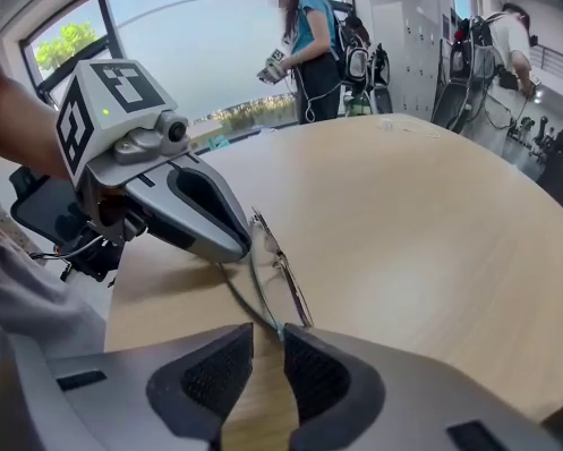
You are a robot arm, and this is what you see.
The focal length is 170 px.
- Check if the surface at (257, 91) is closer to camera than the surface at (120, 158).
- Nope.
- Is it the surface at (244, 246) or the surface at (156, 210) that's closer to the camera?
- The surface at (156, 210).
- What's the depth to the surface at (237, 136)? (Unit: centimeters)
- Around 187.1 centimetres.
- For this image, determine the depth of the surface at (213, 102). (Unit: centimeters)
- Around 157.4 centimetres.
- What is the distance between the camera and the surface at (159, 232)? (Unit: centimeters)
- Around 12.3 centimetres.
